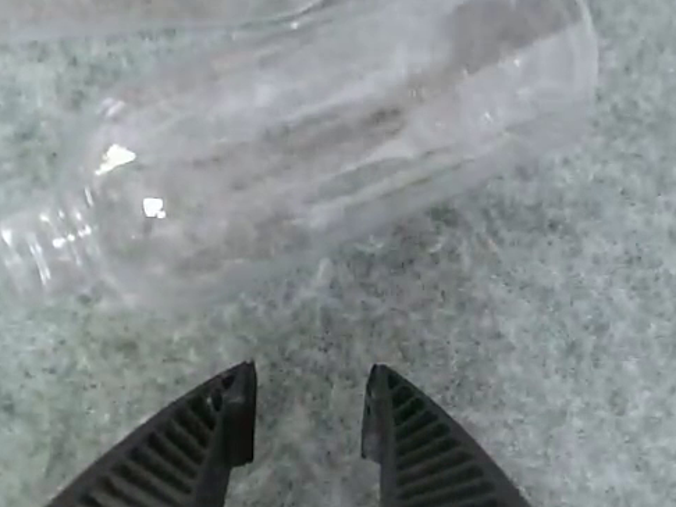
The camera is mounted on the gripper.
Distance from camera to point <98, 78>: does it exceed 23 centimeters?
no
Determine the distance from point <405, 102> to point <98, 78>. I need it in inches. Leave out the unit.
2.7
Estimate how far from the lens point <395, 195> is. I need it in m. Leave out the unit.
0.144
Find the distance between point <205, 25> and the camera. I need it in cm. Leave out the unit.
14.0
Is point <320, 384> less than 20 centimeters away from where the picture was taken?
yes
